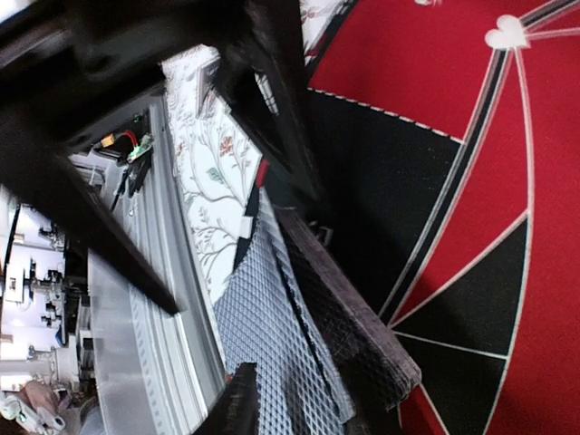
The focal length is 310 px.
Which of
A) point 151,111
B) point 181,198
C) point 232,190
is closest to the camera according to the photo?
point 232,190

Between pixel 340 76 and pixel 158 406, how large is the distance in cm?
30.6

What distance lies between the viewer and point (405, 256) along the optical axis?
0.322 ft

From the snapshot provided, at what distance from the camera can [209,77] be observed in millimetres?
255

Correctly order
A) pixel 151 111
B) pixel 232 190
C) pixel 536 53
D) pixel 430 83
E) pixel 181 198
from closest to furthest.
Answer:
pixel 536 53 → pixel 430 83 → pixel 232 190 → pixel 181 198 → pixel 151 111

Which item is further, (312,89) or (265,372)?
(312,89)

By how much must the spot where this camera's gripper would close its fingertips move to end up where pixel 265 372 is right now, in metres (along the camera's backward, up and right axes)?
(-0.013, -0.007, -0.011)

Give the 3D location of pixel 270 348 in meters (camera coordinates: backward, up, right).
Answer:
(-0.107, -0.049, -0.008)

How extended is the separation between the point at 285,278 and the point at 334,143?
62 mm

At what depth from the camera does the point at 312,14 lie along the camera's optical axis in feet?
0.530

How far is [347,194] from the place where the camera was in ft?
0.397

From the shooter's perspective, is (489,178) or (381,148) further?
(381,148)

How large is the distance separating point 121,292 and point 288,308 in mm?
351

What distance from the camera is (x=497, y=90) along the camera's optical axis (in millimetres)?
80

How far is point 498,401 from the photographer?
0.065 meters

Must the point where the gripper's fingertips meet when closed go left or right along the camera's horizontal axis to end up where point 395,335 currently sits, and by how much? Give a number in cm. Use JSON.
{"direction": "right", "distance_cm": 3.3}

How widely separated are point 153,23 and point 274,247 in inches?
3.29

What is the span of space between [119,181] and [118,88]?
17.68 inches

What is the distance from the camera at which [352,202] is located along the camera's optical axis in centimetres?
11.9

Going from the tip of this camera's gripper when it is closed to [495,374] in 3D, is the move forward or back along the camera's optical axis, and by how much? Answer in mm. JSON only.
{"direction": "back", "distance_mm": 25}

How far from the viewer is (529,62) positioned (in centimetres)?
7.1

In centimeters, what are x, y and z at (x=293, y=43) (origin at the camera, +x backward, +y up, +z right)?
(-8.8, 5.4, 0.1)

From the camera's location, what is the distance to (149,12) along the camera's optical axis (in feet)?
0.206

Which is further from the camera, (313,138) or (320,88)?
(320,88)

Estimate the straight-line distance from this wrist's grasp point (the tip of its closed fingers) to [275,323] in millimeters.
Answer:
20

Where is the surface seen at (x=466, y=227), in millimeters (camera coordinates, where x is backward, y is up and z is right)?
(-84, -3, 53)

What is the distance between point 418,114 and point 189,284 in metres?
0.188
